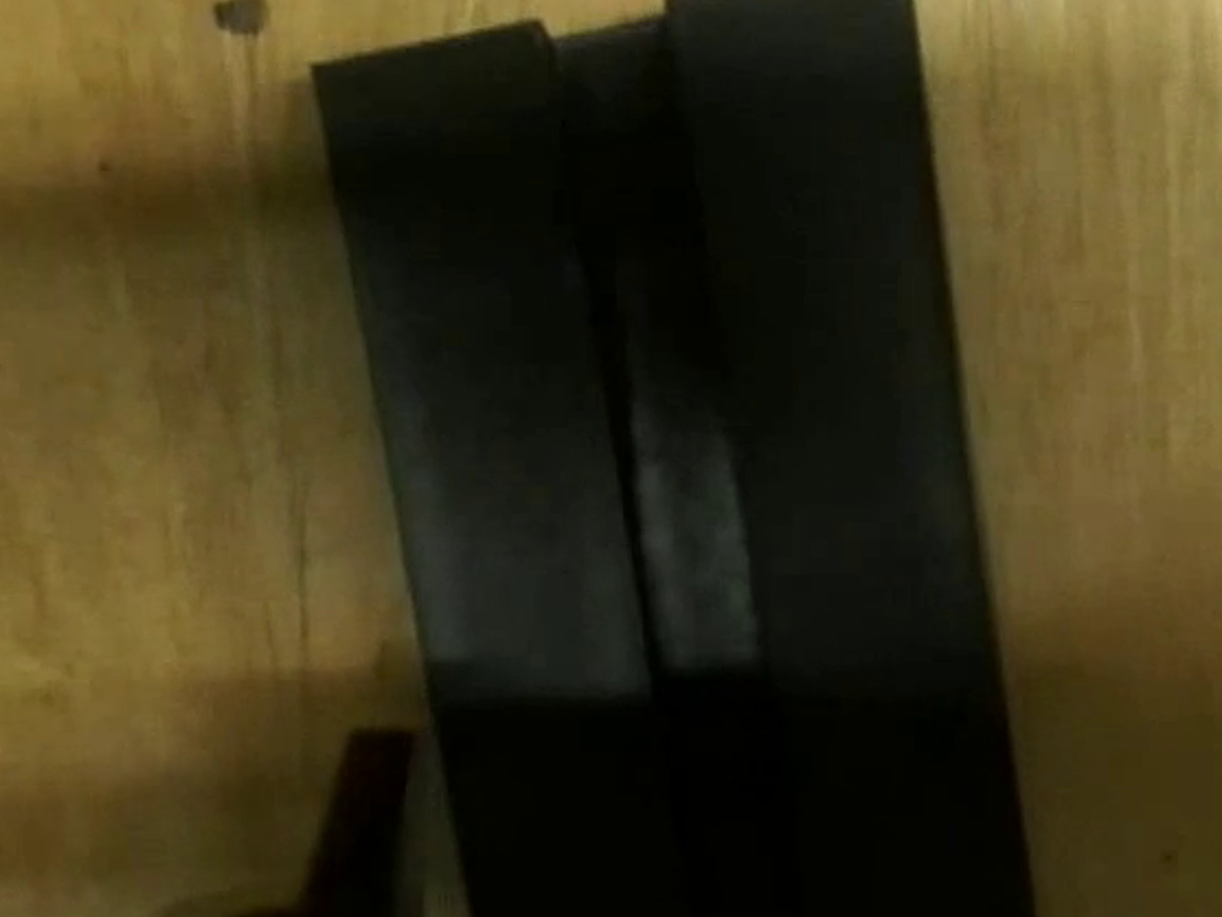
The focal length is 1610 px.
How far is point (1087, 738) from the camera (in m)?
0.192
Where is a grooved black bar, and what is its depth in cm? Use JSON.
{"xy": [444, 126], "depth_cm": 17.3}
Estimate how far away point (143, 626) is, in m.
0.200
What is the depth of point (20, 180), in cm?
19.3
